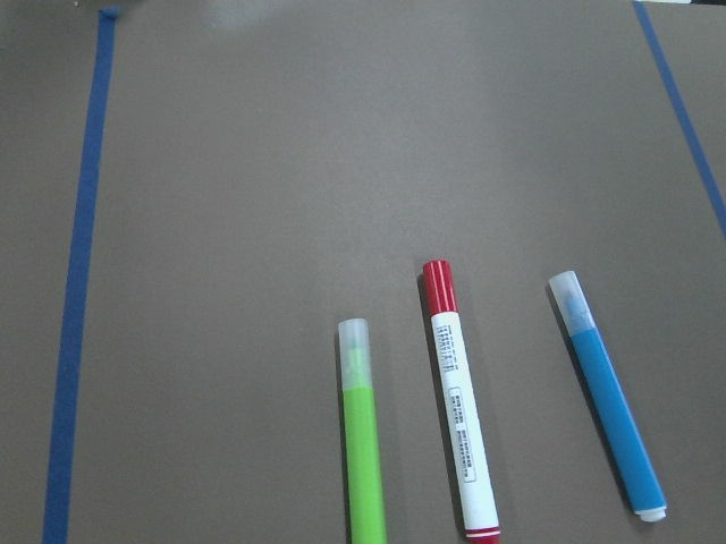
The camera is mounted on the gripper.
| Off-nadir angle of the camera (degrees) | 26 |
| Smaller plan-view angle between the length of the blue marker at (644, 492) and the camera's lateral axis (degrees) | 78 |
